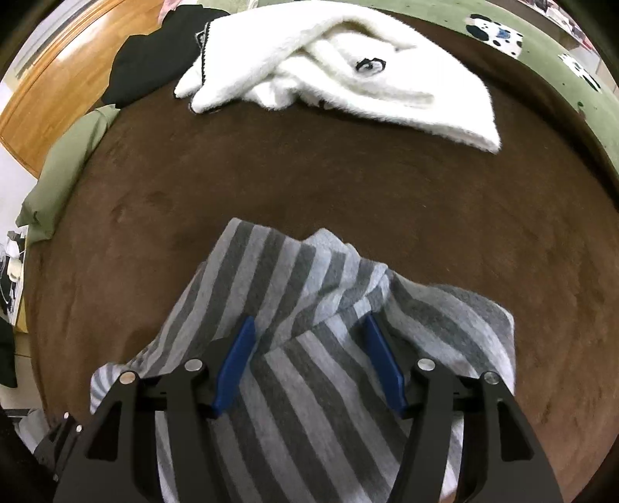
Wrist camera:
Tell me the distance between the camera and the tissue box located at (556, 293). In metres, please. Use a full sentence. This photo doesn't show any tissue box.
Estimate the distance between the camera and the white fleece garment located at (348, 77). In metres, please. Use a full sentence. The z-distance from the camera to the white fleece garment located at (348, 77) is 0.182 m.
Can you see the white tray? no
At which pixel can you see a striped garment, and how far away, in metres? (293, 348), 0.118 m
